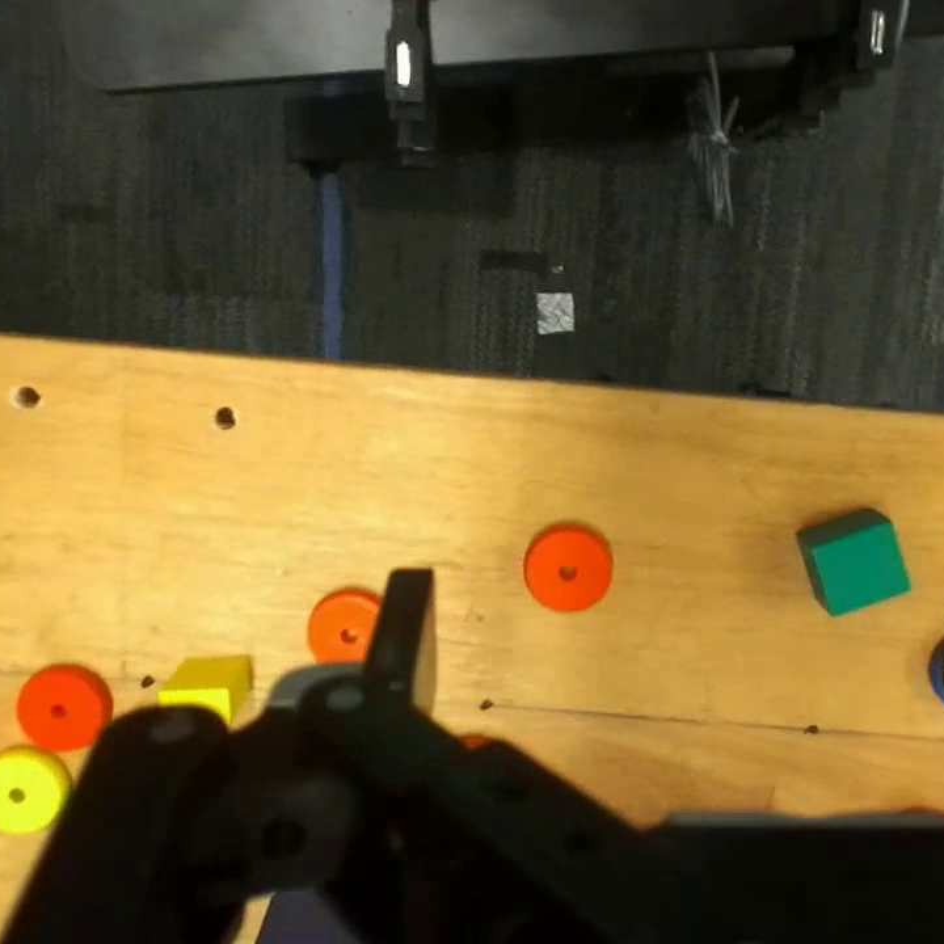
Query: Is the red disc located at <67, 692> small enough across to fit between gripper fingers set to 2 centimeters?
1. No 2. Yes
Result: 1
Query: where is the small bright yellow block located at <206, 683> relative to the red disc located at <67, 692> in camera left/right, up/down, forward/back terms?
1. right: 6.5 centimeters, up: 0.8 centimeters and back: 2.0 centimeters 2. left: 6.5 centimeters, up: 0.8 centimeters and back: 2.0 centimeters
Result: 1
